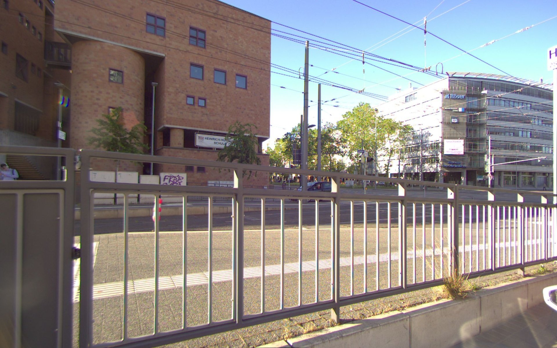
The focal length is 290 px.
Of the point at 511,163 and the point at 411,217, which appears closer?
the point at 411,217

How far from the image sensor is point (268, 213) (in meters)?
11.6

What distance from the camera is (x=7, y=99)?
25.9 meters

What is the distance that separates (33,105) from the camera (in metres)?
30.1

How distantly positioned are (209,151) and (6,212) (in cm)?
2240

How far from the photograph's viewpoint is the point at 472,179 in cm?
6833

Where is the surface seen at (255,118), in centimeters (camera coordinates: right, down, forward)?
(-300, -652, 3367)

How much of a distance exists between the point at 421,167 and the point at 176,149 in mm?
62458

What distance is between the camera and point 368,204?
625 inches

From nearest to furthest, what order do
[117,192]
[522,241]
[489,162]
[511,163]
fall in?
[522,241] → [117,192] → [489,162] → [511,163]

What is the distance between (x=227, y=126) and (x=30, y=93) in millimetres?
21700

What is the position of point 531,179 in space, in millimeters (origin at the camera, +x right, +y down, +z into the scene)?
(63011, 775, 71720)

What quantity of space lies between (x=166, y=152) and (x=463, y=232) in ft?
87.3

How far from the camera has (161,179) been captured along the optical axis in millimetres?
13143

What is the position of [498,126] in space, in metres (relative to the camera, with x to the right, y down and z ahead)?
(50.87, -11.14, 66.80)

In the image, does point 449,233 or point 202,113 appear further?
point 202,113

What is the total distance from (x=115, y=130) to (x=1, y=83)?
14.0 m

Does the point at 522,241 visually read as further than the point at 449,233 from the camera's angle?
No

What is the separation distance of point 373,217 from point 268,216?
12.8 feet

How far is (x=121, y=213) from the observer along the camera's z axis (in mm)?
9876

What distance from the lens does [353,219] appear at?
32.1 feet

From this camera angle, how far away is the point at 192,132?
3229cm

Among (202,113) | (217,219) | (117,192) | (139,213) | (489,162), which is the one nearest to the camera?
(217,219)
